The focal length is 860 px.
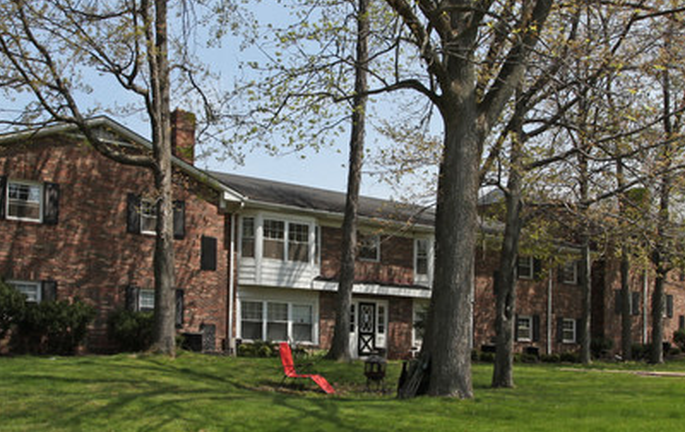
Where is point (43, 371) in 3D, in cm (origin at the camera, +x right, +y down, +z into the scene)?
(-614, 318, 1768)

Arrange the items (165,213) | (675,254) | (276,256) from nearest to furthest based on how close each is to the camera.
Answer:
(675,254)
(165,213)
(276,256)

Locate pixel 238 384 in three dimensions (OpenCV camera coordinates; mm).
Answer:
(-2138, 3479, 17791)

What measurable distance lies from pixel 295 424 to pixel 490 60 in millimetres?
6890

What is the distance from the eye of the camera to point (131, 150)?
27.4m

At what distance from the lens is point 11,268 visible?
2454 centimetres

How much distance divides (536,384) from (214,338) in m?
12.1

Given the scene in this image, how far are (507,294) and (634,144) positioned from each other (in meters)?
4.21

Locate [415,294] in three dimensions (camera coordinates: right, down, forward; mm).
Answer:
(2791, 2996, 33225)

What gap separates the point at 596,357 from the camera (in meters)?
38.2

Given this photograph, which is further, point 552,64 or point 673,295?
point 673,295

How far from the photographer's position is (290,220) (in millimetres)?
30439

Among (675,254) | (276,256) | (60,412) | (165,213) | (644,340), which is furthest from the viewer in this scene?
(644,340)

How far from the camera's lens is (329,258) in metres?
31.6

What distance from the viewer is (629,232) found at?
58.1ft

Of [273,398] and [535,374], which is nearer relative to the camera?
[273,398]

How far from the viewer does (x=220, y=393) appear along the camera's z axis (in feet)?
50.3

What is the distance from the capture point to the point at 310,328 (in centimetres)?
3139

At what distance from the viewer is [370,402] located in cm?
1433

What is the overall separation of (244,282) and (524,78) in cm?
1462

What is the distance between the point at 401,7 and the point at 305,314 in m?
18.9

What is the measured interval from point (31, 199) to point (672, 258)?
17497mm

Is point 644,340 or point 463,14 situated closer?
point 463,14
